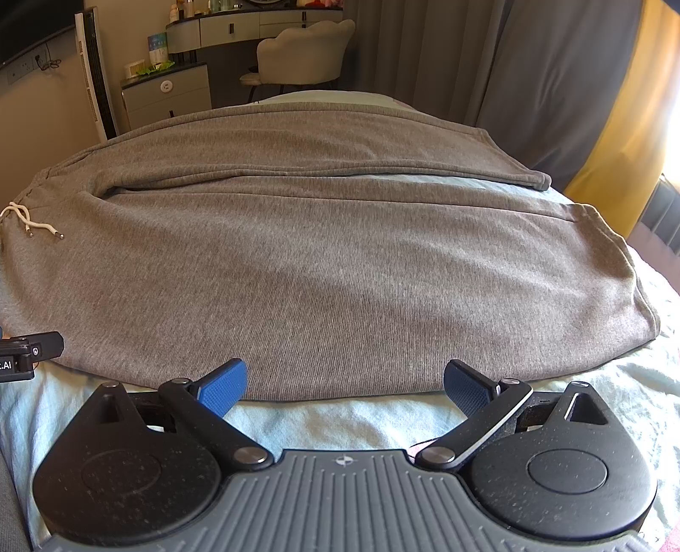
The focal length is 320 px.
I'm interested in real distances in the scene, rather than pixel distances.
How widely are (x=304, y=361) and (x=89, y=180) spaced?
1.411ft

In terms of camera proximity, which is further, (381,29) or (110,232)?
(381,29)

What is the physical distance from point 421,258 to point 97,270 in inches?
12.39

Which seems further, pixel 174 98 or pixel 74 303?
pixel 174 98

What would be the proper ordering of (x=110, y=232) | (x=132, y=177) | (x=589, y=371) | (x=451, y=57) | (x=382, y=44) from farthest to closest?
(x=382, y=44)
(x=451, y=57)
(x=132, y=177)
(x=110, y=232)
(x=589, y=371)

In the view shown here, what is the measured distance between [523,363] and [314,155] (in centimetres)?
34.3

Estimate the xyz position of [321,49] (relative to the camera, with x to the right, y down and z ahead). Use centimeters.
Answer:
(-9.2, -108.9, 123.4)

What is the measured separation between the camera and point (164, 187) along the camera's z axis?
0.348 meters

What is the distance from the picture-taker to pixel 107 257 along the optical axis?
260 mm

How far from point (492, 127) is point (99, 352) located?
4.594ft

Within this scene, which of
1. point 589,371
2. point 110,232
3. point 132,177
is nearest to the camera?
point 589,371

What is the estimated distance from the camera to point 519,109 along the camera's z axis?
3.193 feet

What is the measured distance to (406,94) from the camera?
4.522 ft

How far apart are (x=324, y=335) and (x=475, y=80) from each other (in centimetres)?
131.9

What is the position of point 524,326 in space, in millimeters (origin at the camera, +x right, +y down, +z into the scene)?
(149, 39, 223)

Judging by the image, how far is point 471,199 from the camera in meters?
0.345

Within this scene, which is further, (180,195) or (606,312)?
(180,195)

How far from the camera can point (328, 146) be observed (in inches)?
16.13

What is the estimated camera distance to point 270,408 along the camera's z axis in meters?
0.185

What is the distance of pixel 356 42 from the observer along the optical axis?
4.721 feet

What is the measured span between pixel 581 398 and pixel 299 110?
0.565 metres

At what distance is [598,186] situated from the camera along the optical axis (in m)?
0.860

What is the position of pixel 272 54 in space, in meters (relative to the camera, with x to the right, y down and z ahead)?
(-0.319, -1.039, 1.193)
